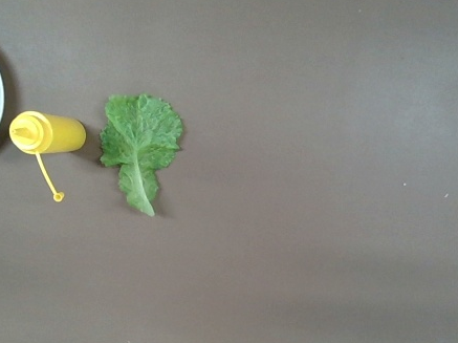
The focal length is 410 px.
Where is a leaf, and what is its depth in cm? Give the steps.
Location: (139, 136)
Edges: (119, 187), (154, 97)
Size in pixels = √((154 − 119)² + (187 − 97)²) = 97 px
Real size ≈ 13.7 cm
Depth = focal length × real size / size in pixels = 410 × 13.7 / 97 = 57.9 cm
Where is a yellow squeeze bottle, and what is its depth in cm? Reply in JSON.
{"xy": [40, 133], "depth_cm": 44.7}
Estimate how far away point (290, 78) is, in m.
0.568
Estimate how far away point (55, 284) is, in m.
0.641
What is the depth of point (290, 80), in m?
0.568
